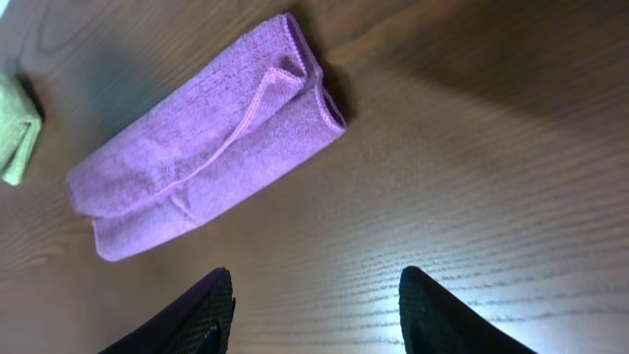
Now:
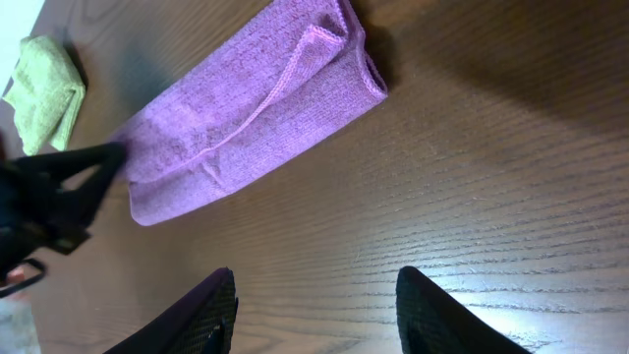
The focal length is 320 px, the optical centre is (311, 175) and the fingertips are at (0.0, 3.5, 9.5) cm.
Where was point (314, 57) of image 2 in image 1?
[276, 96]
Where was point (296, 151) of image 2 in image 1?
[263, 183]
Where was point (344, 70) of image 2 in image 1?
[305, 108]
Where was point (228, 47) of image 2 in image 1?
[193, 85]
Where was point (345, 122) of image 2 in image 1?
[308, 155]
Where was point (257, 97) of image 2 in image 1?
[224, 131]
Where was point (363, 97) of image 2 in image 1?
[323, 133]
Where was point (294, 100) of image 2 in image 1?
[259, 135]
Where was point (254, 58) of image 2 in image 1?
[218, 95]
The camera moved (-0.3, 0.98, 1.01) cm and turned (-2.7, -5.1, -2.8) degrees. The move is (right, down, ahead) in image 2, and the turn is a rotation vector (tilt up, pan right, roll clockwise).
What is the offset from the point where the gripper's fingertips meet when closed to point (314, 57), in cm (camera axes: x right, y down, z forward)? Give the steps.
Match in image 1: (276, 96)
Lens distortion: small
Corrected for the turn = (276, 96) rotated by (2.7, 5.1, 2.8) degrees = (309, 79)
Parallax in y = 79 − 57 = 22 px
Pixels from centre = 79 − 175 = -96 px
Depth = (focal length × move down − pixels from centre × move ahead) ÷ parallax = (320 × 0.98 − (-96) × 1.01) ÷ 22 = (313.6 − (-96.96)) ÷ 22 = 410.56 ÷ 22 = 18.7 cm
Right of the camera = (x − centre x) × depth ÷ focal length = (314 − 311) × 18.7 ÷ 320 = 0.2 cm
Down from the camera = (y − centre y) × depth ÷ focal length = (57 − 175) × 18.7 ÷ 320 = -6.9 cm
From the fingertips = (right, down, depth) − fingertips = (0.2, -6.9, 18.7) − (0.0, 3.5, 9.5) = (0.2, -10.4, 9.2) cm
Between the fingers? no
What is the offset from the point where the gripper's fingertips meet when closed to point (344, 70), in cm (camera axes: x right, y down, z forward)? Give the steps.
Match in image 1: (305, 108)
Lens distortion: small
Corrected for the turn = (305, 108) rotated by (2.7, 5.1, 2.8) degrees = (337, 92)
Parallax in y = 92 − 70 = 22 px
Pixels from centre = 92 − 175 = -83 px
Depth = (focal length × move down − pixels from centre × move ahead) ÷ parallax = (320 × 0.98 − (-83) × 1.01) ÷ 22 = (313.6 − (-83.83)) ÷ 22 = 397.43 ÷ 22 = 18.1 cm
Right of the camera = (x − centre x) × depth ÷ focal length = (344 − 311) × 18.1 ÷ 320 = 1.9 cm
Down from the camera = (y − centre y) × depth ÷ focal length = (70 − 175) × 18.1 ÷ 320 = -5.9 cm
From the fingertips = (right, down, depth) − fingertips = (1.9, -5.9, 18.1) − (0.0, 3.5, 9.5) = (1.9, -9.4, 8.6) cm
Between the fingers? no
